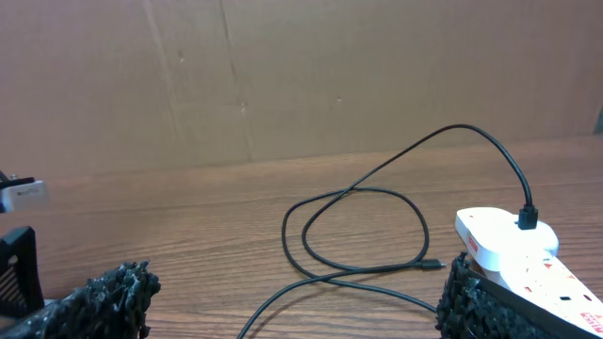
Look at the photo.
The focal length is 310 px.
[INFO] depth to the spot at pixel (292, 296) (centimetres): 32.0
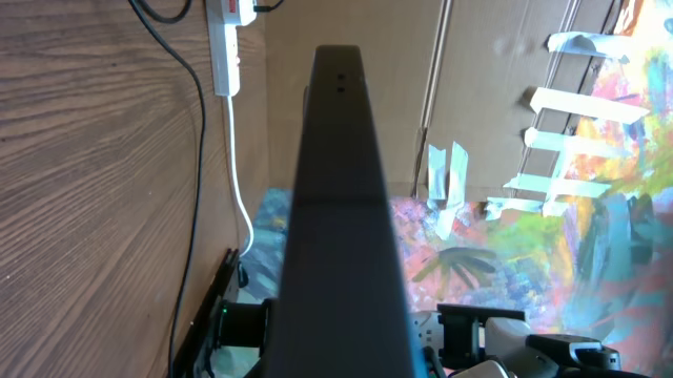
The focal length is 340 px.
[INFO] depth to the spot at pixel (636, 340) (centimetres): 132.2
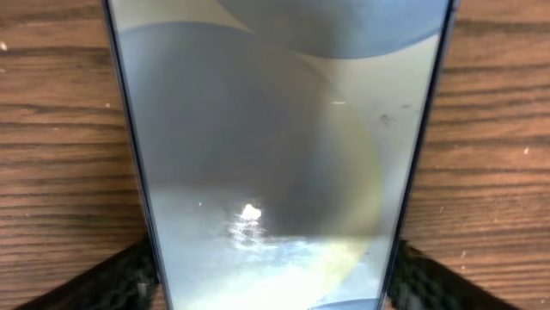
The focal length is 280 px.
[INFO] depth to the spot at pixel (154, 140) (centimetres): 7.0
